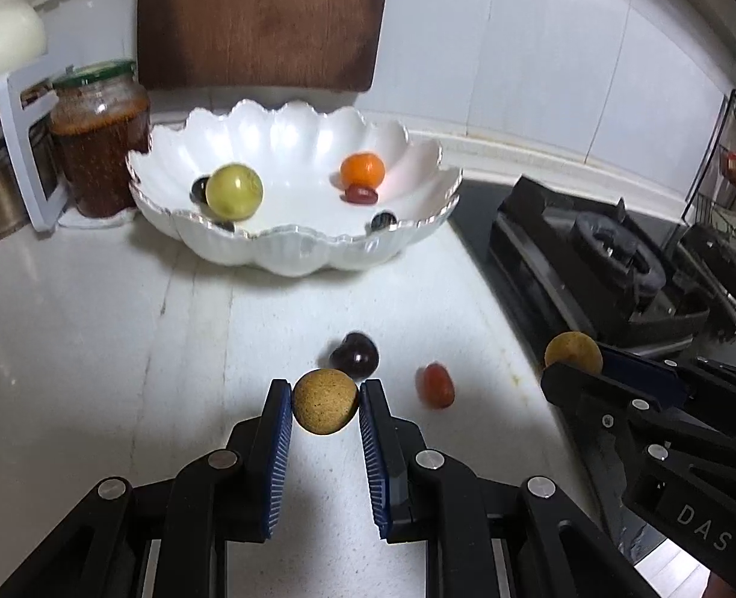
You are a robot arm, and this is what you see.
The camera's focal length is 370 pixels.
Q1. Does the spot at 459,92 lie farther from the camera than the spot at 610,174?
A1. no

Q2. Does the spot at 513,352 lie farther from the camera than the spot at 252,215?
A2. no

Q3. Does the spot at 59,183 lie farther from the camera than the spot at 525,142?
A3. no

Q4. In three-dimensional space, how far apart are the spot at 578,136 and the spot at 59,183 (cm)? Digits only.
A4. 71.6

Q5. What distance separates the spot at 578,136 from the camera (cm)? Digits only.
A5. 49.8

Q6. how far the spot at 459,92 from the spot at 525,142
(Unit: cm) Digits only.
A6. 14.1

Q7. What's the 3D distance the spot at 513,352 to the spot at 252,215 (cm)? Digits only.
A7. 23.5

